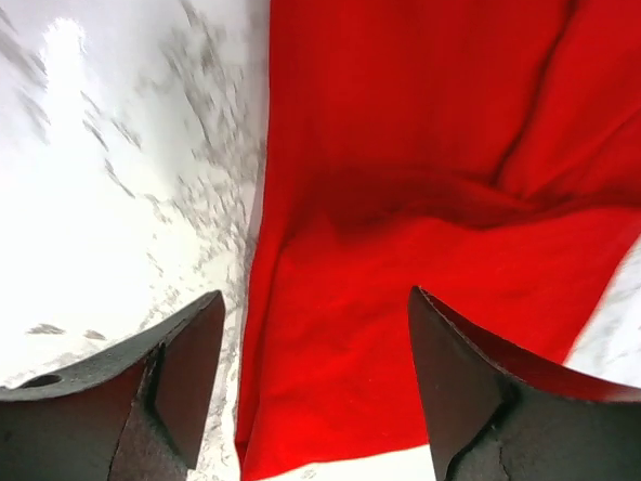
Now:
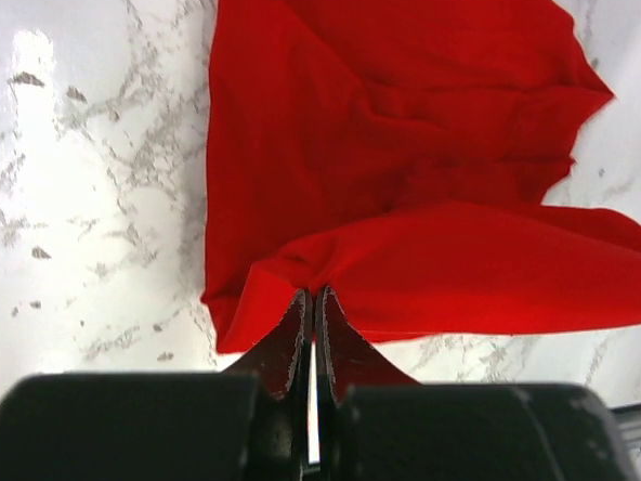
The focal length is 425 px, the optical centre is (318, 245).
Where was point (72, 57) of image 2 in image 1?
[90, 308]
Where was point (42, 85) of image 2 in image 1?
[60, 332]
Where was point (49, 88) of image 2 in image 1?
[67, 334]
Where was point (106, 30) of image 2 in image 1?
[126, 282]
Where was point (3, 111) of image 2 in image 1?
[21, 356]
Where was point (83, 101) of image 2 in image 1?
[102, 339]
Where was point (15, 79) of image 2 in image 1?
[33, 331]
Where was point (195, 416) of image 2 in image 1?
on the gripper
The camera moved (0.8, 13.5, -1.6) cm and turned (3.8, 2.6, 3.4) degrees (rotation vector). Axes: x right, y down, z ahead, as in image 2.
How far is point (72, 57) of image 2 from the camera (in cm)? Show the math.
Match in image 1: (90, 308)
Lens distortion: small
With the camera's turn undone = (90, 308) rotated by (-3.8, -2.6, -3.4) degrees = (66, 354)
Parallax in y = 354 - 57 = 297 px
Pixels from centre = 354 - 245 = 109 px
Depth = (focal length × move down - pixels from centre × move ahead) / parallax = (425 × 13.5 - 109 × (-1.6)) / 297 = (5737.5 - (-174.4)) / 297 = 5911.9 / 297 = 19.9 cm
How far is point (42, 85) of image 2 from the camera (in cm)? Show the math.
Match in image 1: (60, 332)
Lens distortion: small
With the camera's turn undone = (60, 332) rotated by (-3.8, -2.6, -3.4) degrees = (35, 381)
Parallax in y = 381 - 85 = 296 px
Pixels from centre = 381 - 245 = 136 px
Depth = (focal length × move down - pixels from centre × move ahead) / parallax = (425 × 13.5 - 136 × (-1.6)) / 296 = (5737.5 - (-217.6)) / 296 = 5955.1 / 296 = 20.1 cm
